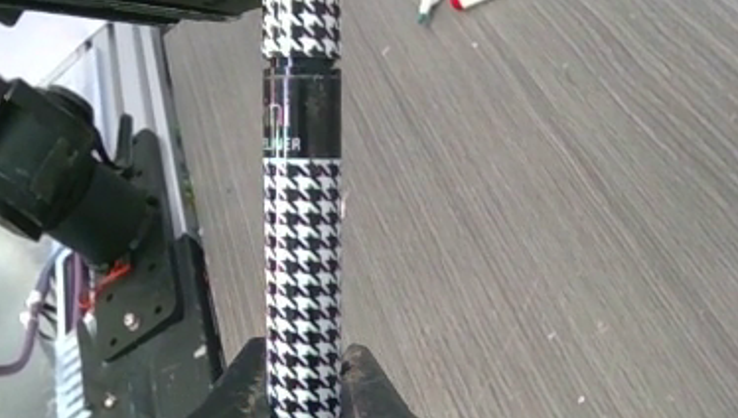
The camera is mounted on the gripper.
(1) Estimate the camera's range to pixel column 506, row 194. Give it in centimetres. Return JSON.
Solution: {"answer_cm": 44.4}
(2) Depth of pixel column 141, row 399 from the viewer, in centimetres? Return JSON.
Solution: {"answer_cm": 51.0}
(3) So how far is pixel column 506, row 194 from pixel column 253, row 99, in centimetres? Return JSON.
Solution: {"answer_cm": 24.8}
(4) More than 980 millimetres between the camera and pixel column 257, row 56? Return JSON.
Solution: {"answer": false}
